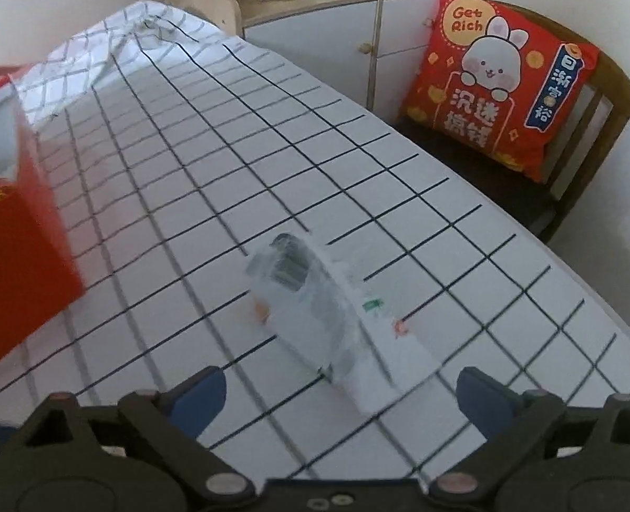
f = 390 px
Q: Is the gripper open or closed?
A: The gripper is open.
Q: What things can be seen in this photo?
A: A checked tablecloth on a table, a crumpled plastic packet, a red box-like object, a wooden chair with a red cushion, white cabinet doors and a gripper.
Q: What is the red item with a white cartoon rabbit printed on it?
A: It is a cushion.
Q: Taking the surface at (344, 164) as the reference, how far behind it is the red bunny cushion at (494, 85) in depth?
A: about 13.6 in
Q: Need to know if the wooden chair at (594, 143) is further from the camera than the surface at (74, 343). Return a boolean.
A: true
